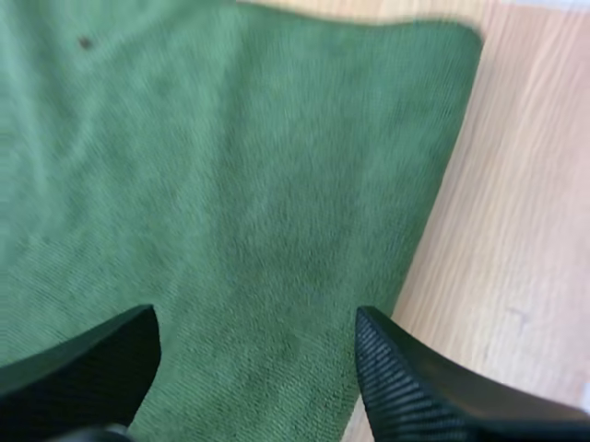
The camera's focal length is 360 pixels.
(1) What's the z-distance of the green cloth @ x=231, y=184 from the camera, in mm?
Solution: 188 mm.
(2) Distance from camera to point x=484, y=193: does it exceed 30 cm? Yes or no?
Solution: No.
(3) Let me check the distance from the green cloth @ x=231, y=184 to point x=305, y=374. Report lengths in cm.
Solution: 10 cm.
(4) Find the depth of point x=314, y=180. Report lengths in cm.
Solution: 18 cm.
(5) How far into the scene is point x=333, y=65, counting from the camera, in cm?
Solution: 18 cm.
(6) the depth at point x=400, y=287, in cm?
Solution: 16 cm.
